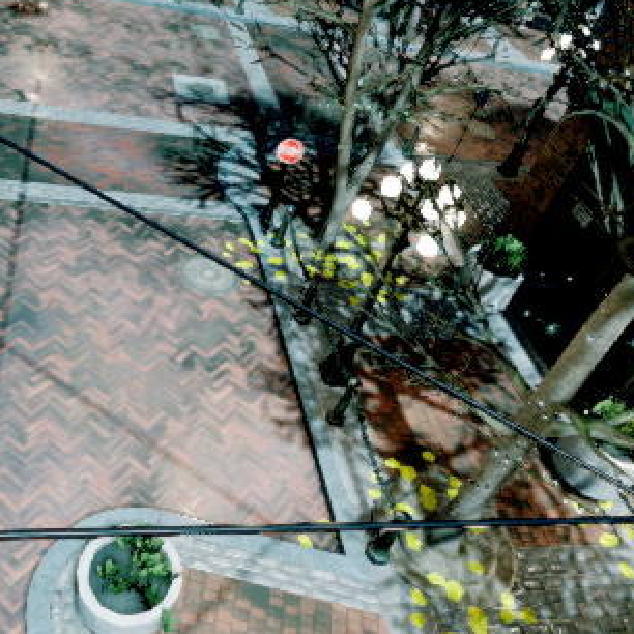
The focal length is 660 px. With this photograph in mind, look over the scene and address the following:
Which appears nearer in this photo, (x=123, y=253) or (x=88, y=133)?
(x=123, y=253)

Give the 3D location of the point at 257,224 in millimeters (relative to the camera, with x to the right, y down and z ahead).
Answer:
(-1190, -1761, 12453)

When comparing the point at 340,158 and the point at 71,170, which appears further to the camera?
the point at 71,170

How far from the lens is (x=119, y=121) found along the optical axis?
556 inches

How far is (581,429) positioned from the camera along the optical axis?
19.6ft

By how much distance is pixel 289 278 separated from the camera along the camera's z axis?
1153 centimetres

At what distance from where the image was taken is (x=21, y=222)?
10.7 meters

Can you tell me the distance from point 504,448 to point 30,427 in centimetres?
554

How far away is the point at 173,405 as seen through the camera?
29.2ft

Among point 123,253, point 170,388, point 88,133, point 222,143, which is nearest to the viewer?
point 170,388

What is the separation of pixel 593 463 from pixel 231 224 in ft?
23.4

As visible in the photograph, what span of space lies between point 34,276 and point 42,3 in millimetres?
11990

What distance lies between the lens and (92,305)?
9.78m

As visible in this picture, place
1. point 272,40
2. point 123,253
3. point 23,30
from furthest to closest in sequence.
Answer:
point 272,40
point 23,30
point 123,253

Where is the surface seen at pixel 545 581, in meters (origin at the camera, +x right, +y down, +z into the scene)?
(2.71, 3.21, 8.61)

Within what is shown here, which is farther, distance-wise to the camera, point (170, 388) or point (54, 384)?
point (170, 388)

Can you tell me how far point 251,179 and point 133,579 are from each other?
365 inches

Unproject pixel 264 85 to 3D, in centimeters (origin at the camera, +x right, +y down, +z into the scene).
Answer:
(-153, -625, 1769)

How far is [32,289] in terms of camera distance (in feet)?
31.6

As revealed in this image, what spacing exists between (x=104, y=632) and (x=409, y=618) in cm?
337

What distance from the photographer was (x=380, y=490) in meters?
8.79

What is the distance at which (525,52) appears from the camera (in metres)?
26.4

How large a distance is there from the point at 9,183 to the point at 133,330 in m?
4.21
